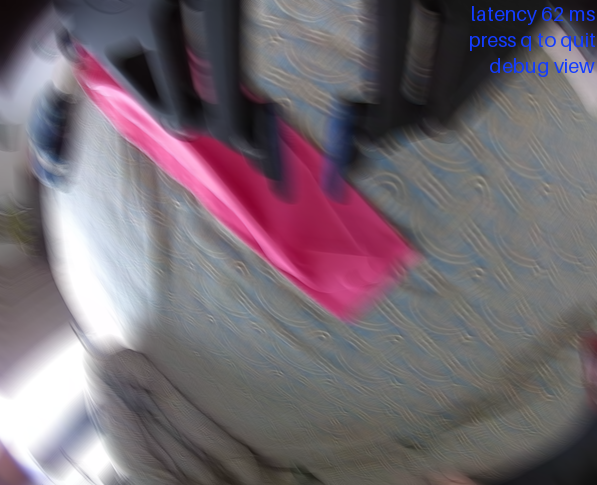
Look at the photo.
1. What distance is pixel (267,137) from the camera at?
~7.5 centimeters
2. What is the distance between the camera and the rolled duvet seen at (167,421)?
~41.3 centimeters
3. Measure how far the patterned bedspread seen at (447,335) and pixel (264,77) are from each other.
~33.7 centimeters
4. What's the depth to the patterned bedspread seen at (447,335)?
~21.2 centimeters
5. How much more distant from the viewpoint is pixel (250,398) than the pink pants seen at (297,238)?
~14.7 centimeters
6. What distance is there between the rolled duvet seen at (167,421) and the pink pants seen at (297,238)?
~66.0 centimeters
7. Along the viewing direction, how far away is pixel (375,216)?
~19.5 centimeters
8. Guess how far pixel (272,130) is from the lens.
~7.3 centimeters
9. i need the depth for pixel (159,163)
~25.0 centimeters
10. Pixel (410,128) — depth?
~7.0 centimeters
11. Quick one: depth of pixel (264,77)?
~17.8 centimeters
